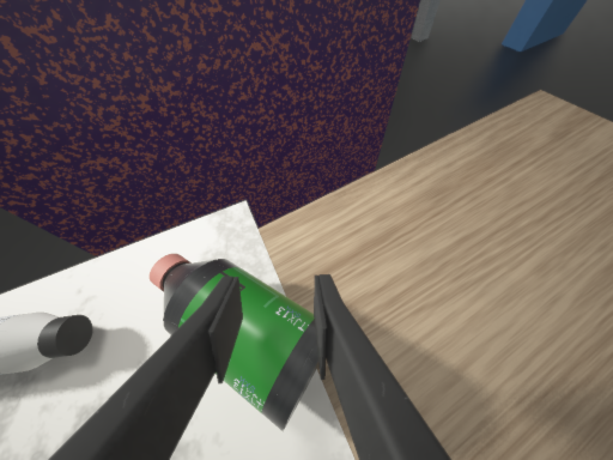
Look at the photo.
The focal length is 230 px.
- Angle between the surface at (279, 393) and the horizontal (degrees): 29 degrees
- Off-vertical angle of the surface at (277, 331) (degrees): 74 degrees
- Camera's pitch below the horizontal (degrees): 58 degrees
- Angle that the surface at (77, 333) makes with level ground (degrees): 90 degrees
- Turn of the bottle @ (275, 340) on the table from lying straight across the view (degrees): 32 degrees
